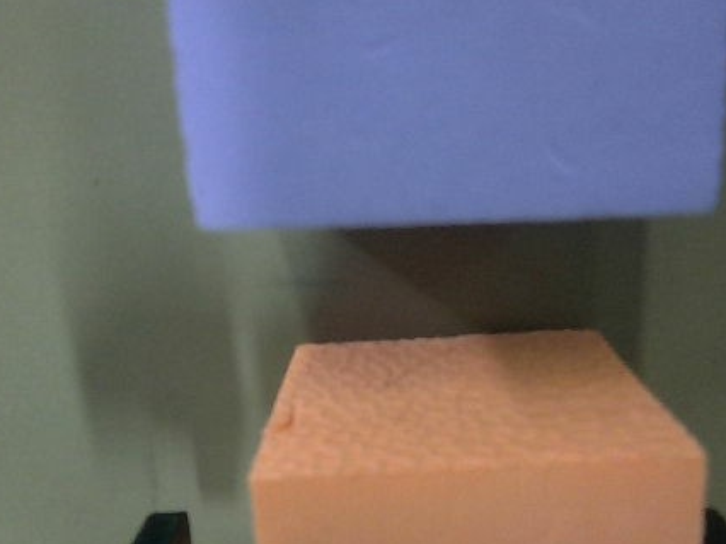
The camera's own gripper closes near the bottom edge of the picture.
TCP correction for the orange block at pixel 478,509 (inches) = right: 0; up: 1
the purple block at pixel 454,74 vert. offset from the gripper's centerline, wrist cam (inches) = up: 3
